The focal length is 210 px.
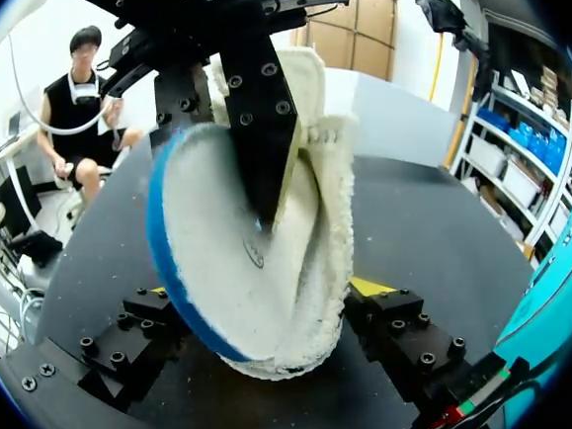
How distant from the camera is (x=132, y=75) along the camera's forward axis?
0.220ft

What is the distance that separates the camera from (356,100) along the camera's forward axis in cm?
27.9

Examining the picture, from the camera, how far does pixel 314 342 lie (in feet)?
0.27

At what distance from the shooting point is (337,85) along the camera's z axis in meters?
0.32

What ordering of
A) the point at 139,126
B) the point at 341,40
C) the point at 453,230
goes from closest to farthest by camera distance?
the point at 453,230
the point at 341,40
the point at 139,126

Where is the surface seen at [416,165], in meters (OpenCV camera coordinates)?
(0.276, -0.099, 0.371)

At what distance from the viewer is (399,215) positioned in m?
0.22

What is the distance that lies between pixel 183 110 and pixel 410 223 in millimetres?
237

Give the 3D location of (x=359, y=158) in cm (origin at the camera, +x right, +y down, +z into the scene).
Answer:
(12.5, -9.3, 33.2)

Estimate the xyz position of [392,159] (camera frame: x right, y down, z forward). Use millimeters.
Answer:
(211, -105, 363)

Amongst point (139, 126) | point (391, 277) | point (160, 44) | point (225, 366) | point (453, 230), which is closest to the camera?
point (160, 44)

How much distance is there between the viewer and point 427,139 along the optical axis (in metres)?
0.35

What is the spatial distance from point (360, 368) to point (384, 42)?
183.1cm

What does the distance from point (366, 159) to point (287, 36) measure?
4.347 ft

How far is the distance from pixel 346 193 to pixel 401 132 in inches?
12.86

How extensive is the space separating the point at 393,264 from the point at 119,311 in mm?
212

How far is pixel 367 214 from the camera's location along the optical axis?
21.2 centimetres

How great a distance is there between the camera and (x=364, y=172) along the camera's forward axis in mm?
292

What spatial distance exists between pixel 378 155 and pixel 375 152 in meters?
0.01

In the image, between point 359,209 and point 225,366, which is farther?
point 359,209

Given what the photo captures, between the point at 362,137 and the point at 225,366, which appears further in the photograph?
the point at 362,137

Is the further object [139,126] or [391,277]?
[139,126]

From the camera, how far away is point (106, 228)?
5.52 inches
